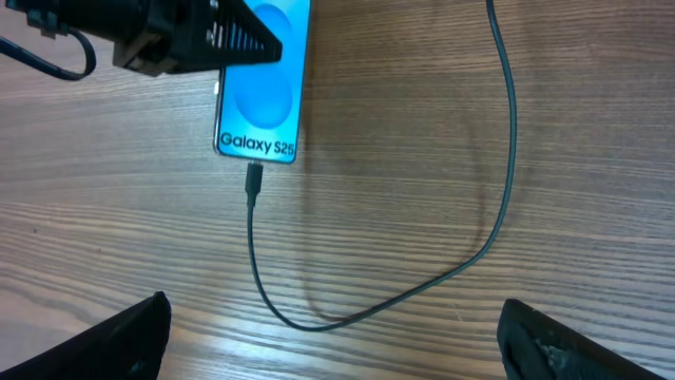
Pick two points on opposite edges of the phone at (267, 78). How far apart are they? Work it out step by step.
True span ~ 6.3 cm
Edge pixels: (221, 74), (302, 82)
Apparent span = sqrt((302 - 221)**2 + (82 - 74)**2) = 81 px
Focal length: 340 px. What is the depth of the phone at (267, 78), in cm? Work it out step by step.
Distance from the camera = focal length * true span / apparent span = 340 * 6.3 / 81 = 26.4 cm
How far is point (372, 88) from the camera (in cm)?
28.4
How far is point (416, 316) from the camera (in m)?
0.28
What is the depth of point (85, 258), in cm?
38.3
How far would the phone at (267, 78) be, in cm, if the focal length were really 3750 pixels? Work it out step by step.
Distance from the camera = focal length * true span / apparent span = 3750 * 6.3 / 81 = 291.7 cm
